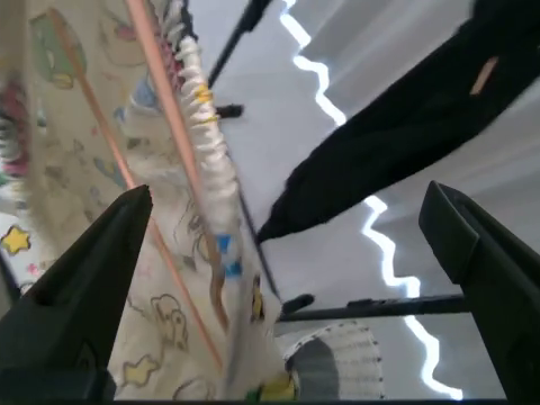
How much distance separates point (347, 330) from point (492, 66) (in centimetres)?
59.6

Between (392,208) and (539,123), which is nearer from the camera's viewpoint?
(539,123)

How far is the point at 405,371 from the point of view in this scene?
4.372 ft

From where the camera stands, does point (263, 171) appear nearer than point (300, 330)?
No

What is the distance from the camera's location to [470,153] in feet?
3.985

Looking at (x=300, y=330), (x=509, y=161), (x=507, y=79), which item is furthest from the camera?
(x=509, y=161)

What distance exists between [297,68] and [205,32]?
0.391 metres

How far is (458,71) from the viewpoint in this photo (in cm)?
46.3

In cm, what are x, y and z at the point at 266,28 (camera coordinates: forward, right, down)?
(148.6, -1.9, -71.1)

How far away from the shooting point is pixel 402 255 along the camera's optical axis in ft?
4.803

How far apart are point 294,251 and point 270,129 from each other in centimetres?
45.7

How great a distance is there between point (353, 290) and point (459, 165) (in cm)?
56.9

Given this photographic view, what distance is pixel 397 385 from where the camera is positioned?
132.5 centimetres

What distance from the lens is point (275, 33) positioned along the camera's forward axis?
1494 millimetres

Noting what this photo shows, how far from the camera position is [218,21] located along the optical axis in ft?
4.554

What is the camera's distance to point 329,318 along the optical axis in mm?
840

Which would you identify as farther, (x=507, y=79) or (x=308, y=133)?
(x=308, y=133)

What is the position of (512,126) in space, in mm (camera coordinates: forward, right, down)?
(1073, 705, -222)

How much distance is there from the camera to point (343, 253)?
1.366 m

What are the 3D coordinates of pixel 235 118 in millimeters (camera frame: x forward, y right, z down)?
(1314, -127, -303)

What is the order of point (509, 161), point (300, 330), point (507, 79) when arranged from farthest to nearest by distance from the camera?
point (509, 161)
point (300, 330)
point (507, 79)

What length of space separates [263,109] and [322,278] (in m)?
0.658

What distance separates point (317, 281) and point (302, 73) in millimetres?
830
